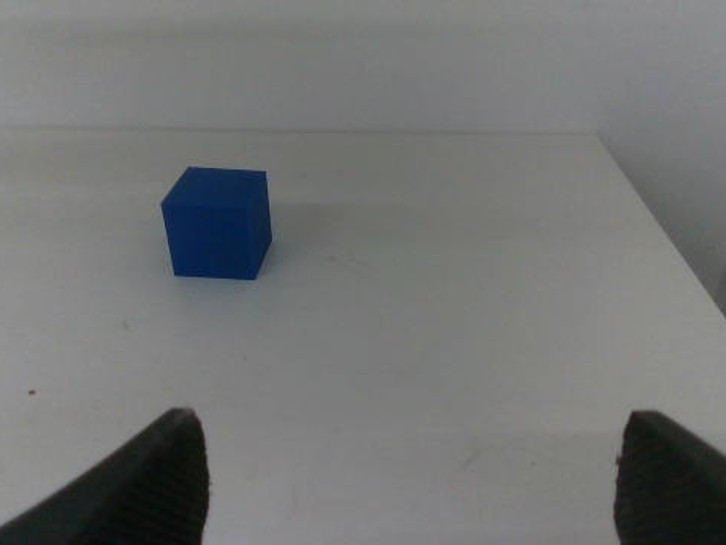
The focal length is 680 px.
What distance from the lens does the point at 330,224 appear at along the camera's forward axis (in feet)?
1.620

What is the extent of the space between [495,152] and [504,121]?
0.155 ft

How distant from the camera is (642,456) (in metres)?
0.108

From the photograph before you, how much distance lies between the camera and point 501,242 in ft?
1.564

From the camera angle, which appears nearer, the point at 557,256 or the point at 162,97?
the point at 557,256

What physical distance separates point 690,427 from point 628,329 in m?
0.076

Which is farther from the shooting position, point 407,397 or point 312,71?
point 312,71

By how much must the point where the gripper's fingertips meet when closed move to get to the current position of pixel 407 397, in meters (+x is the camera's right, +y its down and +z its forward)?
(0.013, 0.032, 0.229)

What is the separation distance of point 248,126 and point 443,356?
358mm

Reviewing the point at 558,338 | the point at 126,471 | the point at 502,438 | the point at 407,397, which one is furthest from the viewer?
the point at 558,338

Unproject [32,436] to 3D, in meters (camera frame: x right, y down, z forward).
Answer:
(-0.155, 0.077, 0.326)

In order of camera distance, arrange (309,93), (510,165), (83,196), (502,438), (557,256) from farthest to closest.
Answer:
(309,93) → (510,165) → (83,196) → (557,256) → (502,438)

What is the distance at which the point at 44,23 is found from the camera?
1.967ft

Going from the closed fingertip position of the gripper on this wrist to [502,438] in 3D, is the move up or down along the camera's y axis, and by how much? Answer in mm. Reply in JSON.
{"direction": "down", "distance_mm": 47}

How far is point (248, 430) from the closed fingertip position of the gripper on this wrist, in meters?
0.225

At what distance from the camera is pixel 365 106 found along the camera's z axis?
2.071 feet

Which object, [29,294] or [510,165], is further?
[510,165]

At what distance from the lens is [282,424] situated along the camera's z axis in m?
0.333

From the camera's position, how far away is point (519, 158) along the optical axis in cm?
59.7

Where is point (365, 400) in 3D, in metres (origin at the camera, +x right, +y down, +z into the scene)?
(0.001, 0.065, 0.347)

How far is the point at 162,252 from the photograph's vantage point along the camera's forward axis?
462mm

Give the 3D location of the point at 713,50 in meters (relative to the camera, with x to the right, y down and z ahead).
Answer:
(0.308, -0.195, 0.597)

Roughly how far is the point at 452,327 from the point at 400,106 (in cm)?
29.9

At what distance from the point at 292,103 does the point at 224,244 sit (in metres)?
0.253

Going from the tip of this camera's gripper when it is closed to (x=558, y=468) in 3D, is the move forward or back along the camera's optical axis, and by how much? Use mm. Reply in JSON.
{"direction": "forward", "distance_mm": 191}

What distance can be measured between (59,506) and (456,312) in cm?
33.7

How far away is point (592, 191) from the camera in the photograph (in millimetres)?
546
